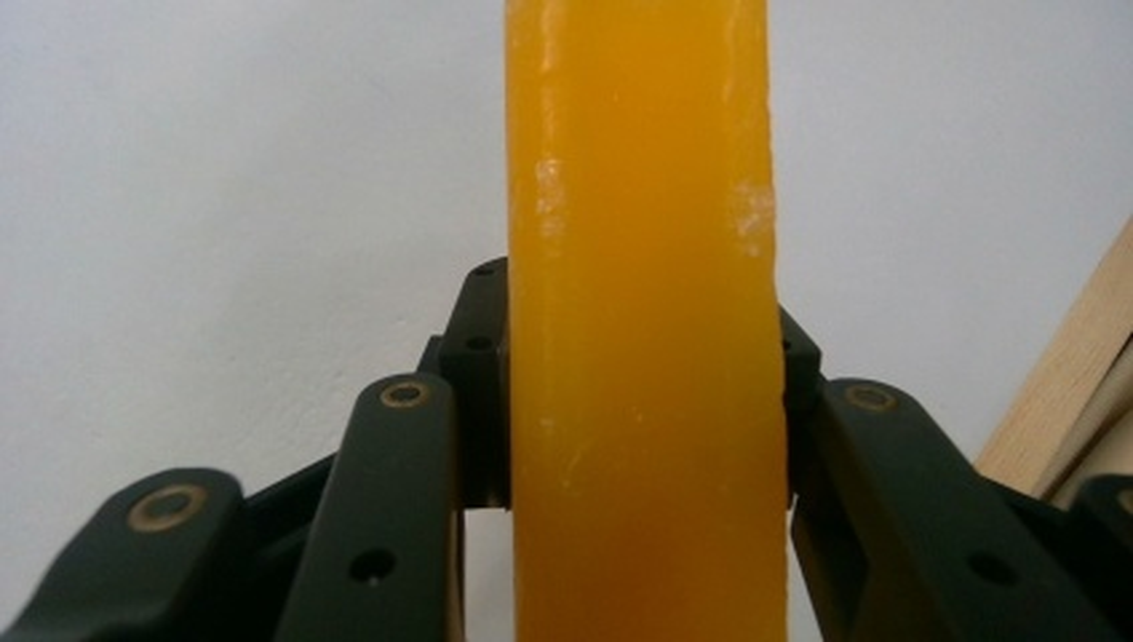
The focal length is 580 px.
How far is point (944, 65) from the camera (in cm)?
19.1
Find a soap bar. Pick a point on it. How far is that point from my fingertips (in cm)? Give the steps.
Where the fingertips would meet: pixel (592, 296), depth: about 10.8 cm
Soap bar: pixel (650, 434), depth: about 7.2 cm
Forward = object depth - fingertip depth = 7.2 - 10.8 = -3.6 cm
Right of the fingertips: about 0.6 cm
Down from the fingertips: about 1.9 cm
Total distance = sqrt(forward^2 + right^2 + down^2) = sqrt((-3.6)^2 + 0.6^2 + 1.9^2) = 4.1 cm
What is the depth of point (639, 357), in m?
0.07
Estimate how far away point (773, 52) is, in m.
0.19
